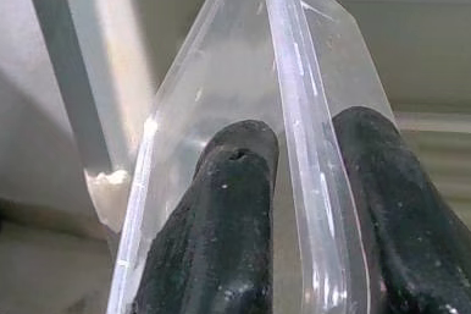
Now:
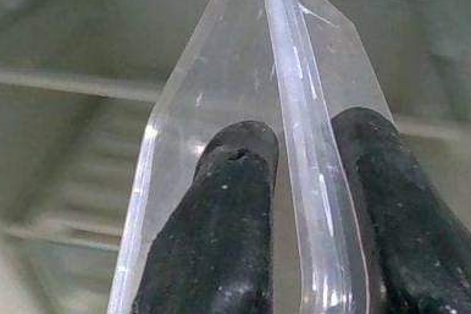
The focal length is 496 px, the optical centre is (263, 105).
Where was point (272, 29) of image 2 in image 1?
moved
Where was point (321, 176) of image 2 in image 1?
moved
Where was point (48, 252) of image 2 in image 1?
hidden
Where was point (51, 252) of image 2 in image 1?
hidden
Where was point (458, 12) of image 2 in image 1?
out of view
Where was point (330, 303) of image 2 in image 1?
moved
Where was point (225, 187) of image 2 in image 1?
on the gripper
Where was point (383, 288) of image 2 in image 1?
on the gripper
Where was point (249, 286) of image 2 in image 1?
on the gripper
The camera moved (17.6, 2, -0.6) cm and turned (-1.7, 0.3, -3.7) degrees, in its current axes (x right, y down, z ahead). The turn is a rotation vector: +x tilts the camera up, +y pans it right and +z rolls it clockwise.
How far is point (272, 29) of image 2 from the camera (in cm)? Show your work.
In image 1: it moved, so can't triangulate
Depth ≈ 11.0 cm
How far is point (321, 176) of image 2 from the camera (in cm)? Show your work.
In image 1: it moved, so can't triangulate
Depth ≈ 7.9 cm
